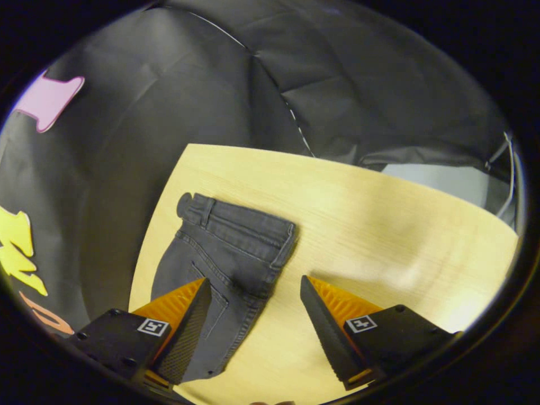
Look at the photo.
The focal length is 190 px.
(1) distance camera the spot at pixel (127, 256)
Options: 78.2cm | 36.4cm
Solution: 36.4cm
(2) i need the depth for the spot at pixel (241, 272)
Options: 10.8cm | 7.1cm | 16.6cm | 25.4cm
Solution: 16.6cm
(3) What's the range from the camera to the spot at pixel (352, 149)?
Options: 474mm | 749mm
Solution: 749mm
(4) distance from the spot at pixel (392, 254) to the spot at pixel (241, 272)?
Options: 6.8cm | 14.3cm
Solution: 14.3cm
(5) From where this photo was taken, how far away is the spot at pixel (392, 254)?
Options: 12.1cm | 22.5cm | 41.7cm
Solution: 12.1cm
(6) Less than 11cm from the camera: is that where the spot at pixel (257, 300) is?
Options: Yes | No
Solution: No
